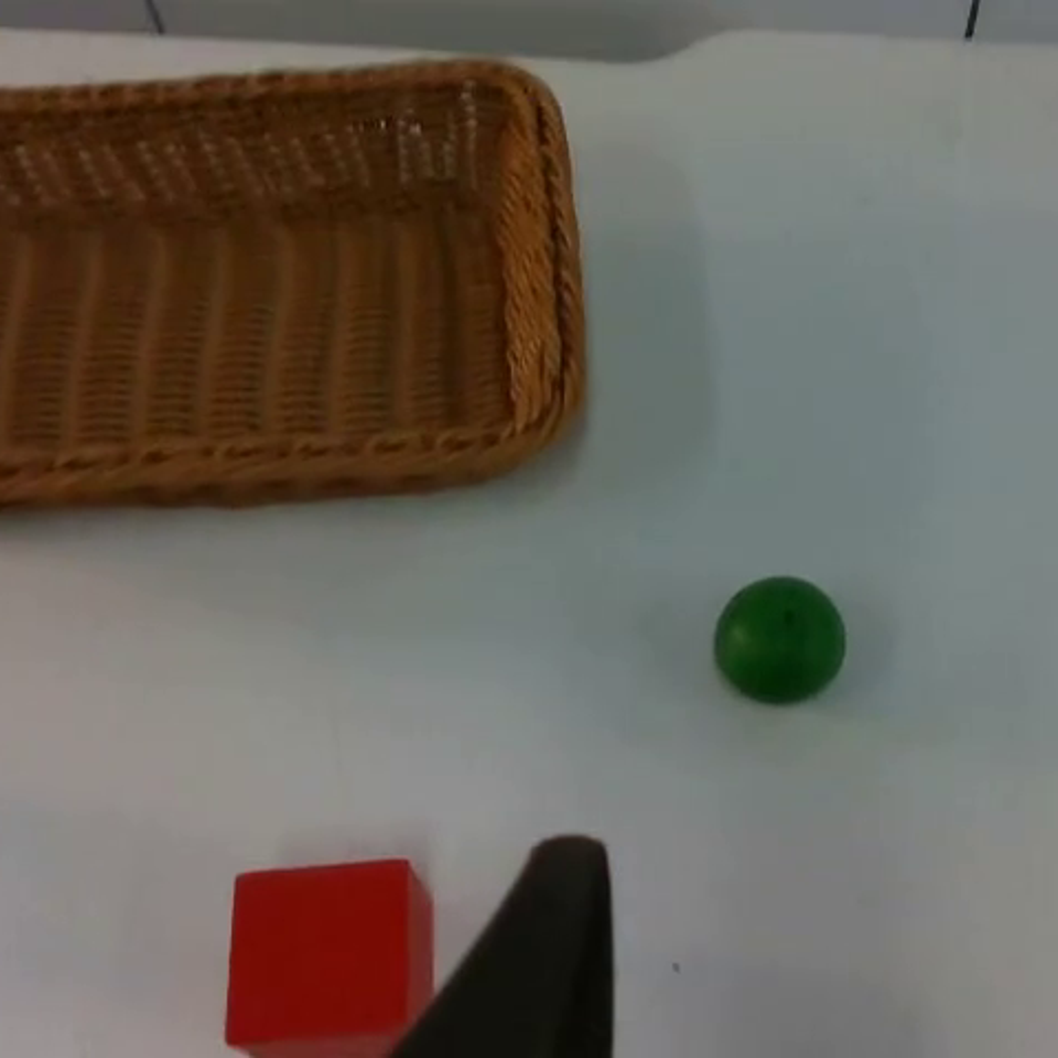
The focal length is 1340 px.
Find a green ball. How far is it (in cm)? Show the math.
Position in the image: (776, 629)
Opposite edges: (715, 641), (845, 641)
Size in the image = 845 - 715 = 130 px
Physical size ≈ 4.4 cm
Distance = focal length · physical size / size in the image = 1340 · 4.4 / 130 = 45.4 cm
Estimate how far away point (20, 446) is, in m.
0.504
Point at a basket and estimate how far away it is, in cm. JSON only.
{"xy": [263, 287], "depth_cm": 54.6}
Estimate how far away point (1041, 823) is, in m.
0.446
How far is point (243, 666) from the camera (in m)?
0.476
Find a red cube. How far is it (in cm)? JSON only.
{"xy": [331, 942], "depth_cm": 37.7}
